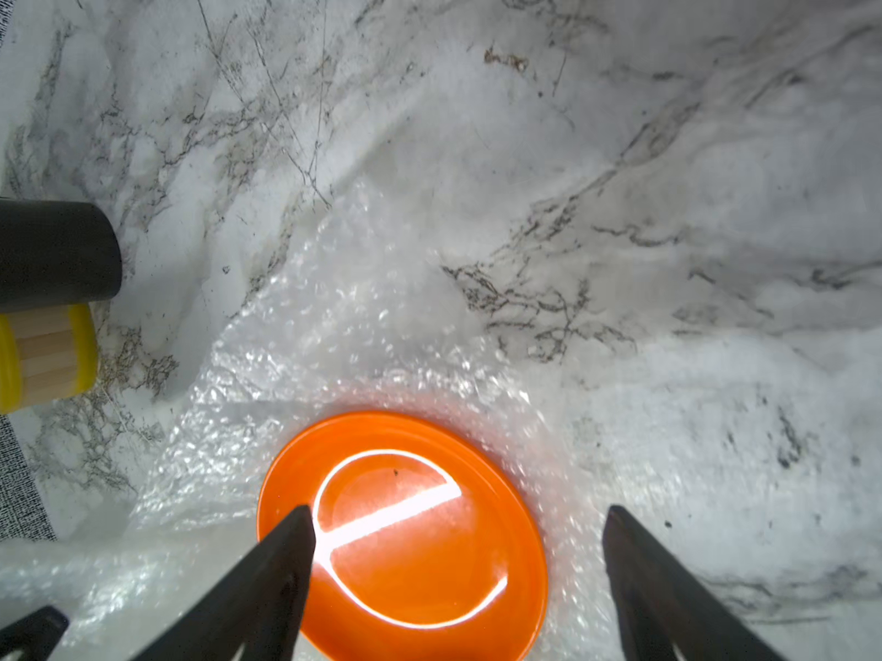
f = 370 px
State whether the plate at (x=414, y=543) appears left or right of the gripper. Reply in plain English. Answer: To reach the plate at (x=414, y=543), the hand has to go left.
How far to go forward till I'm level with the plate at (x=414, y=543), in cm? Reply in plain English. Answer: The plate at (x=414, y=543) lies ahead of the gripper tips, along the gripper axis, by 6.6 cm.
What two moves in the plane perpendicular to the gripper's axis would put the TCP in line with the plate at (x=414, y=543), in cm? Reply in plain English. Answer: The alignment correction needed for the plate at (x=414, y=543) in the gripper's own frame is 2.6 cm left and 10.2 cm down.
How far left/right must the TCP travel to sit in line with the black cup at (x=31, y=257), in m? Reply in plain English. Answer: Centering the tool tip on the black cup at (x=31, y=257) calls for a sideways translation of 0.312 m left.
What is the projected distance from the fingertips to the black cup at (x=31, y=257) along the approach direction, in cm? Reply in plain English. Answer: Ignoring sideways offset, the black cup at (x=31, y=257) is ahead of the fingertips along the approach axis by 19.2 cm.
